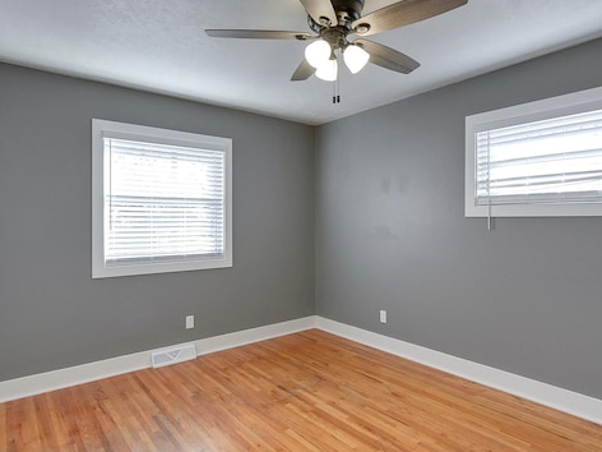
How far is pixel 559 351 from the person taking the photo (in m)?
2.79

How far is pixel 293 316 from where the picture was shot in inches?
191

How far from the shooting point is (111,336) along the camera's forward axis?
3.61 meters

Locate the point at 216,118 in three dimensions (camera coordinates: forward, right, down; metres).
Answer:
(4.19, -0.89, -1.15)

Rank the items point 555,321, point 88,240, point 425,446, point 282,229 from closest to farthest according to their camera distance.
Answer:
point 425,446 < point 555,321 < point 88,240 < point 282,229

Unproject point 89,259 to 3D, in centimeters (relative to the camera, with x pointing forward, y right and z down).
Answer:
(349, -181, 29)

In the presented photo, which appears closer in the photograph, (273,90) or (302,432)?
(302,432)

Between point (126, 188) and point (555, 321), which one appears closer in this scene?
point (555, 321)

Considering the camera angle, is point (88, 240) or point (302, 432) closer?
point (302, 432)

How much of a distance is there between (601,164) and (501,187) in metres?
0.69

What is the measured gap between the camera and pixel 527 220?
2937 millimetres

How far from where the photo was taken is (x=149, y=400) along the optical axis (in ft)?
10.2

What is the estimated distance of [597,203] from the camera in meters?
2.55

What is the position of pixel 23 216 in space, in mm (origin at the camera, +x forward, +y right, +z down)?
(3198, -2166, -79)

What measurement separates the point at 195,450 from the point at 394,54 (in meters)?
2.59

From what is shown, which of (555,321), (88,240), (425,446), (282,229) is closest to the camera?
(425,446)

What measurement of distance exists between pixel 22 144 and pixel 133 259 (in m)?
1.26

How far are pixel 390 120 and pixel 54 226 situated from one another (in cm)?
322

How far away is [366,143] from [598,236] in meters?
2.37

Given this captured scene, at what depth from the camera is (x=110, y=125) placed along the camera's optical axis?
3548 millimetres

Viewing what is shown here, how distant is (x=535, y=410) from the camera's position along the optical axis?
276cm

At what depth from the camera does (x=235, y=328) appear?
4.37 meters

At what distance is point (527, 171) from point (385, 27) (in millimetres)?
1756
